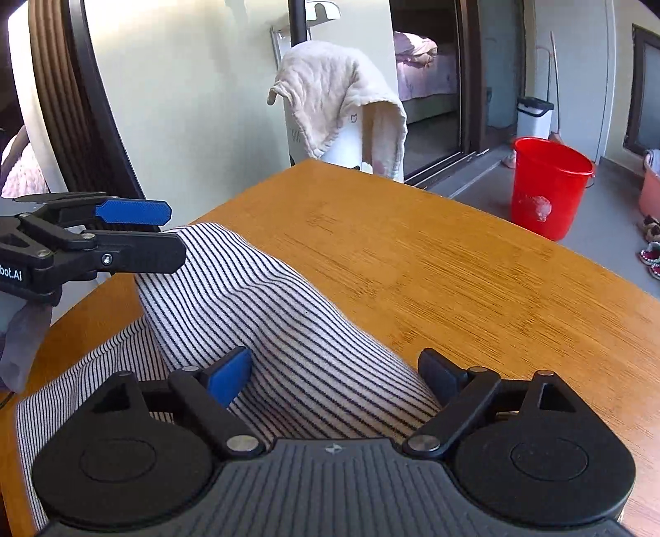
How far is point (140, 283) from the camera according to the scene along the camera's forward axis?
14.3 centimetres

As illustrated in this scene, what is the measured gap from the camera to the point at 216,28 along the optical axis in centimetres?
40.7

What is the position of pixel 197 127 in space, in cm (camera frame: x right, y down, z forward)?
(-26.3, -29.5, 50.1)

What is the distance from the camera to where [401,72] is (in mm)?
1544

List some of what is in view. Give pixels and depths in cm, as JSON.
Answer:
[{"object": "garment", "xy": [256, 298], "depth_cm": 14.0}]

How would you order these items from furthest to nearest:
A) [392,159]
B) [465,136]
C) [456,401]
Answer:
[465,136], [392,159], [456,401]

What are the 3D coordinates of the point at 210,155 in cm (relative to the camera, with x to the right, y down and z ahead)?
(-24.9, -25.0, 55.0)

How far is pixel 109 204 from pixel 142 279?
3.14 inches

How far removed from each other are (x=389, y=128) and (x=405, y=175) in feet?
3.088

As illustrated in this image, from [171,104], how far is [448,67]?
204.9cm

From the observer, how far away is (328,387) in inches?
4.24

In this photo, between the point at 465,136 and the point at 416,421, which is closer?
the point at 416,421

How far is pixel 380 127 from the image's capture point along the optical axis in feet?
1.482

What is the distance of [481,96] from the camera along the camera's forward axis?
124.6cm

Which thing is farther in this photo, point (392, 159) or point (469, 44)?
point (469, 44)

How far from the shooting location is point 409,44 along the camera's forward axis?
1405mm

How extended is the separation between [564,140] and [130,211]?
2.449 meters

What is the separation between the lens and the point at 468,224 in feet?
0.838
